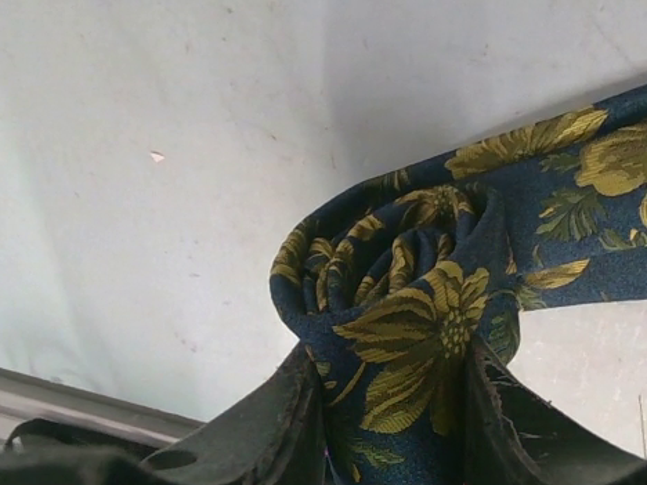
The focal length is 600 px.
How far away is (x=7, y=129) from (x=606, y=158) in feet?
0.656

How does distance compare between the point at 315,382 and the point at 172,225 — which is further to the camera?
the point at 172,225

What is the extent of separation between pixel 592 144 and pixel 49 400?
0.922ft

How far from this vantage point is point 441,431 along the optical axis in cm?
11.4

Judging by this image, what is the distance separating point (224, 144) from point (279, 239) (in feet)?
0.118

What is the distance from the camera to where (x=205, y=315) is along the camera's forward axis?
241 millimetres

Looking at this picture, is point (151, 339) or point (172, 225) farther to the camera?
point (151, 339)

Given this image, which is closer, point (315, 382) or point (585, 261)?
point (315, 382)

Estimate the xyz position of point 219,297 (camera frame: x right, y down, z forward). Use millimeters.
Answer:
(-39, 21, 233)

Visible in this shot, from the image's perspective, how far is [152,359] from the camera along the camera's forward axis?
0.878 feet

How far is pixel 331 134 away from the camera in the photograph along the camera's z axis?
0.591ft

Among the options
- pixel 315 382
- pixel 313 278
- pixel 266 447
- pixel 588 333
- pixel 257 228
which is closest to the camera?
pixel 266 447

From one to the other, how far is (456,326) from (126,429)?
22.9cm

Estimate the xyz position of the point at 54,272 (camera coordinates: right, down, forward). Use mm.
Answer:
(-108, 13, 260)

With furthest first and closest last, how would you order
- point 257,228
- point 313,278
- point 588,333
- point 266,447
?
1. point 257,228
2. point 588,333
3. point 313,278
4. point 266,447

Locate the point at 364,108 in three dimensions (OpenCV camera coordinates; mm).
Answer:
(12, -38, 172)

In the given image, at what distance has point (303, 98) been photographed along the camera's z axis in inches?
7.00

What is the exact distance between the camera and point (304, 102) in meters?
0.178

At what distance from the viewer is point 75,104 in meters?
0.210

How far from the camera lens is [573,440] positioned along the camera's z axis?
75mm

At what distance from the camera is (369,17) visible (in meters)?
0.159

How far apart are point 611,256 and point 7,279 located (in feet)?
0.801

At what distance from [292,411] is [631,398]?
14.7cm
